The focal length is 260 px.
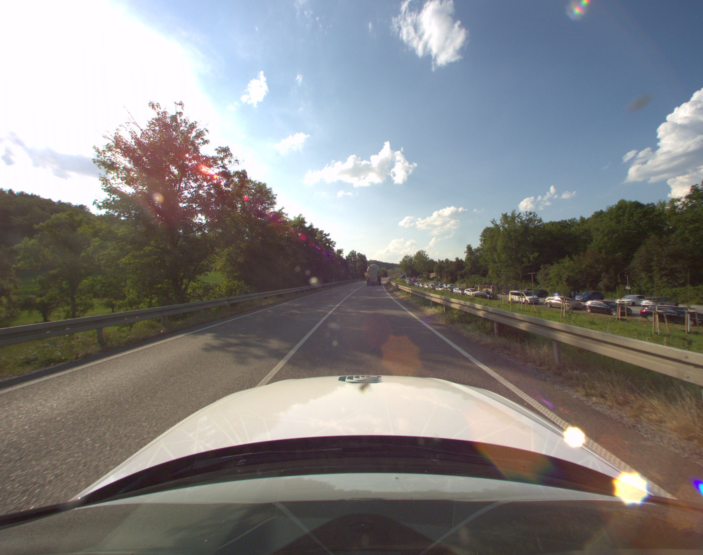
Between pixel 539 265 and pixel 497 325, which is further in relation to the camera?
pixel 539 265

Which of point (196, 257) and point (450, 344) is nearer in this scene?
point (450, 344)

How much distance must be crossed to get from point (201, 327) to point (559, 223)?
96.4m

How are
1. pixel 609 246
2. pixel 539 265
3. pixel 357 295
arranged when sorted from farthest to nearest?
pixel 539 265
pixel 609 246
pixel 357 295

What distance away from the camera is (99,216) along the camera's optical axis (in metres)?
14.3

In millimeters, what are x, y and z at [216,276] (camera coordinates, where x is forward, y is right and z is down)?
(25635, -13594, 55)

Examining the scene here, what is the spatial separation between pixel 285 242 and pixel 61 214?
128 feet

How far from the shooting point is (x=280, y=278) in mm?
27139

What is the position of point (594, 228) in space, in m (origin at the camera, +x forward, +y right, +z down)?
(62.02, 56.13, -11.02)

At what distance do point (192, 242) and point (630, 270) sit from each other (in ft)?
203

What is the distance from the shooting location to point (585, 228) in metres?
65.8

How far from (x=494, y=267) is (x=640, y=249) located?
101ft

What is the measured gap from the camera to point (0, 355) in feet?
15.4

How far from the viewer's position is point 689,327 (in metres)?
21.8

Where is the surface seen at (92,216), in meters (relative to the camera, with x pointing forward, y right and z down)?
(14.11, -14.14, -3.14)

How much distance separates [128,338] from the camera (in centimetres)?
659

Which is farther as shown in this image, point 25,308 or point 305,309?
point 25,308

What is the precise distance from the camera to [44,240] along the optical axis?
1456 inches

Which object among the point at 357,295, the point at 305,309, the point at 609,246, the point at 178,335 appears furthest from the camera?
the point at 609,246

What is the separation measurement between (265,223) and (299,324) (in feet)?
56.2

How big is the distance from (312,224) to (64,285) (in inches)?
1537

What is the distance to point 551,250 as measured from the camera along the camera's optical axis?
203 ft

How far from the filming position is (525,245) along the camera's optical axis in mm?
63887
